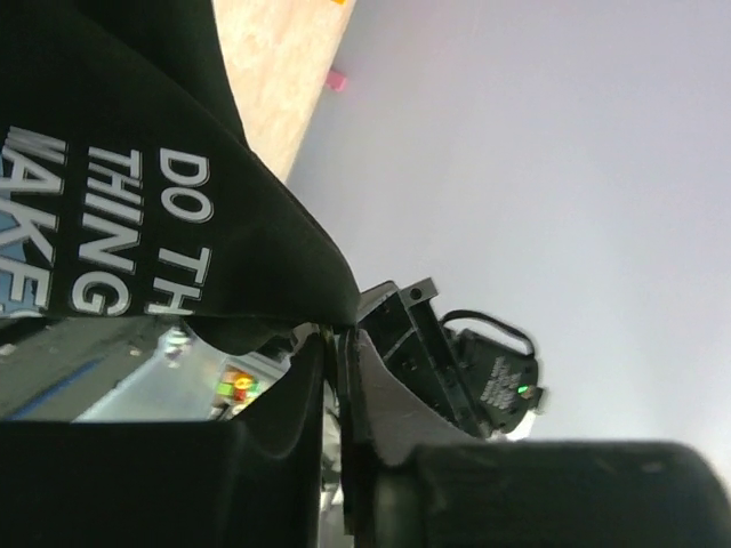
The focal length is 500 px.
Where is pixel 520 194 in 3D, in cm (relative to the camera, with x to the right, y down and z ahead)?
(24.4, -12.6, 79.5)

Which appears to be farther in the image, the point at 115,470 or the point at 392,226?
the point at 392,226

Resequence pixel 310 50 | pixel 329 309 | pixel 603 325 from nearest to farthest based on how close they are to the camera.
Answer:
pixel 329 309 → pixel 310 50 → pixel 603 325

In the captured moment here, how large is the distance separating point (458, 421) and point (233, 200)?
0.535 ft

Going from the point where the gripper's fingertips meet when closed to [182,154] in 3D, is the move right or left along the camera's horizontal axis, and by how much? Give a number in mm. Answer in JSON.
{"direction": "left", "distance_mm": 42}

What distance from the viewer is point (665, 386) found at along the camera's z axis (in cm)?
84.5

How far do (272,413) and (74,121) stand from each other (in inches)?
3.67

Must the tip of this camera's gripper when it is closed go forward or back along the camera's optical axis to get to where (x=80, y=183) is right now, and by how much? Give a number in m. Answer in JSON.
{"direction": "back", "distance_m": 0.030}

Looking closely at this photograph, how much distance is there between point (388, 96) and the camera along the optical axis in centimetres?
78.1

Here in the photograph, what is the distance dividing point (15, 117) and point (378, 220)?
0.732 m

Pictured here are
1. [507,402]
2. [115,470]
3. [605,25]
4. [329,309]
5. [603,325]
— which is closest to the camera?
[115,470]

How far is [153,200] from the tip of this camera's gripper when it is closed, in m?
0.065

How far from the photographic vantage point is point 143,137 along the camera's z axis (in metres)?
0.129

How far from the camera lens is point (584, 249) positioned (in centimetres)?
80.4

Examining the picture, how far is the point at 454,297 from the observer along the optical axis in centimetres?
85.3

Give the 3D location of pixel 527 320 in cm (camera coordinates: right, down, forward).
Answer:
(27.1, 7.8, 84.8)

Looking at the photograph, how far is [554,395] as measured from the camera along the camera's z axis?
0.876 meters

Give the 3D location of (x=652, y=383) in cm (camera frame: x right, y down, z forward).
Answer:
(47.9, 18.2, 84.7)

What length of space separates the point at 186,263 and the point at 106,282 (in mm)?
21

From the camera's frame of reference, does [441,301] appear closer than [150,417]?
No

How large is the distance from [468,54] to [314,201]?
1.090ft

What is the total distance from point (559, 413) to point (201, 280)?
878 mm

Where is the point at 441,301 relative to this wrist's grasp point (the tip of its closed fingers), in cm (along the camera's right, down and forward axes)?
(13.8, 2.9, 71.0)

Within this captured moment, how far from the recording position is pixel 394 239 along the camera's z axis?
840mm

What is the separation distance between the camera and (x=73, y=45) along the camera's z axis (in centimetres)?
12.1

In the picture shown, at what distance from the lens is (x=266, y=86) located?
49.7cm
